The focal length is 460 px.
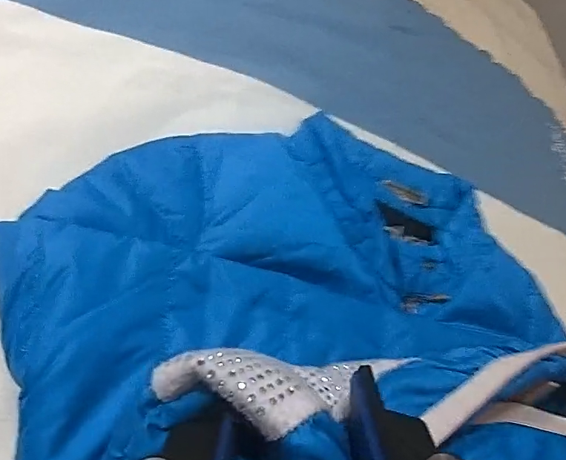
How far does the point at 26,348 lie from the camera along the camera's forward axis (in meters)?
0.165

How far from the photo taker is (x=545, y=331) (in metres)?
0.373

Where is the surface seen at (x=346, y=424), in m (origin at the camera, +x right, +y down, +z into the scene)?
(0.015, 0.045, 0.099)

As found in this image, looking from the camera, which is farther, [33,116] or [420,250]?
[420,250]

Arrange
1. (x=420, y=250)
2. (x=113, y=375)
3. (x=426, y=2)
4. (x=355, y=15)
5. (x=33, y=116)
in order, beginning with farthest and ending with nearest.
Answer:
1. (x=426, y=2)
2. (x=355, y=15)
3. (x=420, y=250)
4. (x=33, y=116)
5. (x=113, y=375)

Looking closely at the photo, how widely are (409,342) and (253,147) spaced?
15.9 centimetres

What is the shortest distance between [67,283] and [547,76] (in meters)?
0.963

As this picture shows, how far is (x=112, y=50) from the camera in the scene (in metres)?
0.289

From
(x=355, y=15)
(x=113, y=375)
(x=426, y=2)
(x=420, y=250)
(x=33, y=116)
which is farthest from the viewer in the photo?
(x=426, y=2)

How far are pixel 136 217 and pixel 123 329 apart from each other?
65mm

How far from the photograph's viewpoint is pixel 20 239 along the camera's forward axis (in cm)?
18.7

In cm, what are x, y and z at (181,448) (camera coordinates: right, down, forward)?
(-2.1, 4.3, 8.2)

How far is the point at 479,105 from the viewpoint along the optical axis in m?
0.535

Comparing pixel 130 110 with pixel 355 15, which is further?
pixel 355 15

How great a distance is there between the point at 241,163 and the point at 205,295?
3.85 inches

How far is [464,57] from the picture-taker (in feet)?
1.896

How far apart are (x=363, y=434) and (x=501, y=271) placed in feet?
1.078

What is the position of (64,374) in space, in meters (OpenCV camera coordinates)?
(-0.089, 0.057, 0.162)

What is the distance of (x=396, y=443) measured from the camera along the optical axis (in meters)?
0.081

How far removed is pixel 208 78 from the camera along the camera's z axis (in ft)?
1.051

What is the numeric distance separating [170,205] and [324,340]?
0.360ft

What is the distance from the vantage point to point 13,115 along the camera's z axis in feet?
0.777
